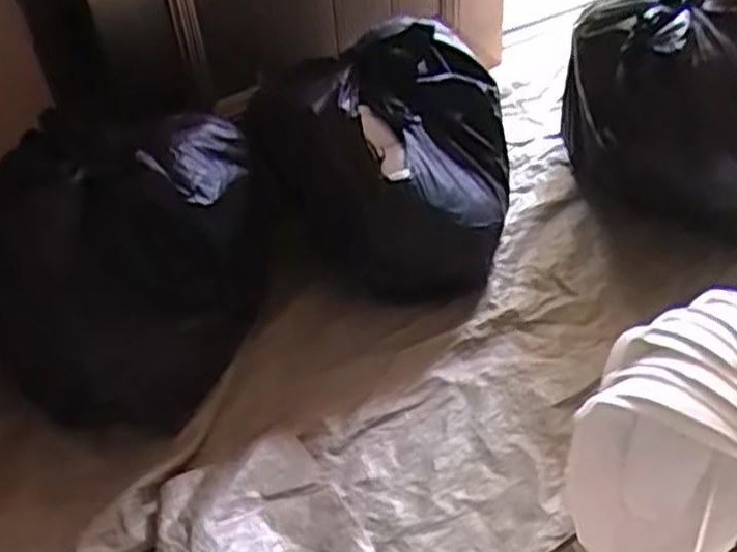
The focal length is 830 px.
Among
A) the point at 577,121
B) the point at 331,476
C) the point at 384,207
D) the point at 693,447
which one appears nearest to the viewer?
the point at 693,447

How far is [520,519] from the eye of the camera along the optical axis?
0.909 metres

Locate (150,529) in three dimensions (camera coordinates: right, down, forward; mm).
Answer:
(-238, 277, 904)

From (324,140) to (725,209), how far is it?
0.557 m

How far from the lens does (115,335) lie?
103.6 centimetres

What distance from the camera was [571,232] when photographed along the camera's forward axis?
1.298 m

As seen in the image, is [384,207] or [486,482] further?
[384,207]

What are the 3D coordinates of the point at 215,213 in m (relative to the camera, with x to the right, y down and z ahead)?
(-0.180, -0.073, 0.981)

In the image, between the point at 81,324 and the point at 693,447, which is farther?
the point at 81,324

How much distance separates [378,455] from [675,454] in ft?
1.094

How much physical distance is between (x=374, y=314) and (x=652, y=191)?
1.412 ft

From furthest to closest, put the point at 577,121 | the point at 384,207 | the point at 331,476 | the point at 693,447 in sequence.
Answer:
1. the point at 577,121
2. the point at 384,207
3. the point at 331,476
4. the point at 693,447

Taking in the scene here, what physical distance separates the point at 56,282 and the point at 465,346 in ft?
1.722

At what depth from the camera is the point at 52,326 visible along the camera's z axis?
1028 mm

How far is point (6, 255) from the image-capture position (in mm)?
1023

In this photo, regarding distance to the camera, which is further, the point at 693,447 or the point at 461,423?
the point at 461,423

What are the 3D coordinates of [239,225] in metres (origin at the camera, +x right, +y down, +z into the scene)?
(-0.158, -0.062, 1.025)

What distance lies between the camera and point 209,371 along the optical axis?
1099mm

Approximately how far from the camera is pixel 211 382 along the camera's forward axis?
3.627 ft

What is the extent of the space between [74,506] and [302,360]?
1.092 feet

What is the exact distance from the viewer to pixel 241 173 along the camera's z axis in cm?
101.4

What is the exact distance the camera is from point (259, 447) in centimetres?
97.7

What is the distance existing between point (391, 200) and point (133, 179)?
1.080 ft
